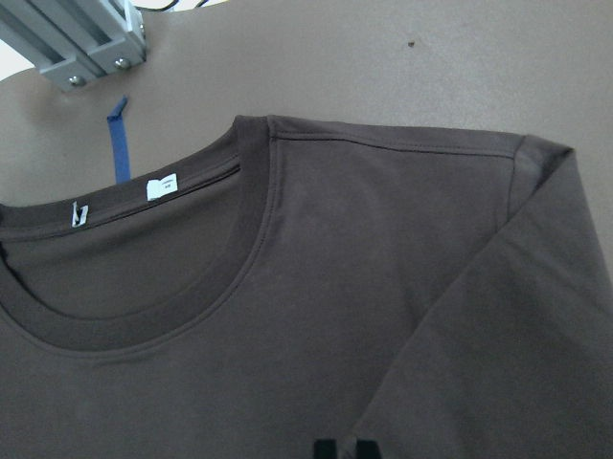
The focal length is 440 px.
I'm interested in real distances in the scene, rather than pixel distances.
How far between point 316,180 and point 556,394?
0.495ft

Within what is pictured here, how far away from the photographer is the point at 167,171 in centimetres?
26.4

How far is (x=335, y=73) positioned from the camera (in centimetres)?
26.0

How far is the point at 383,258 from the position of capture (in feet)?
0.731

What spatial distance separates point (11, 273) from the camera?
26.7 centimetres

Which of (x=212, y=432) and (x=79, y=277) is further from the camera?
(x=79, y=277)

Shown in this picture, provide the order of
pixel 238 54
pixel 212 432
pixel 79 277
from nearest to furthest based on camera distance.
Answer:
pixel 212 432
pixel 79 277
pixel 238 54

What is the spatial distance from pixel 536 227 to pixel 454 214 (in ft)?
0.124

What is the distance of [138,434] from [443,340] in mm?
159

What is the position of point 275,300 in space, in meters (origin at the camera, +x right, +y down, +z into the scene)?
(-0.017, 0.038, 0.228)

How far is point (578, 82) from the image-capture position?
0.228 m

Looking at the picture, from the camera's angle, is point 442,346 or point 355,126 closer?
point 442,346

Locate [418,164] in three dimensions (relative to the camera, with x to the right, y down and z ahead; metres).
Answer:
(0.058, -0.033, 0.233)

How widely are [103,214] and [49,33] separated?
10.7 cm

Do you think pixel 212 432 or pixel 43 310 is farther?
pixel 43 310

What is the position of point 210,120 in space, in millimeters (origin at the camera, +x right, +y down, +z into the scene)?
(-59, -66, 268)

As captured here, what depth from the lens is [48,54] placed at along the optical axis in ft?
0.877

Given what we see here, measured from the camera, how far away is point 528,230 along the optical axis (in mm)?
212

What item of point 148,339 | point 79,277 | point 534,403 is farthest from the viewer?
point 79,277

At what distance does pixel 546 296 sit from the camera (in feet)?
0.663

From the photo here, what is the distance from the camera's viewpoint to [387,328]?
21.3 cm

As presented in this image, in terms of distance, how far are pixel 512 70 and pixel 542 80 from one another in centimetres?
1.6

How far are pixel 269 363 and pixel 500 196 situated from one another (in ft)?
0.464
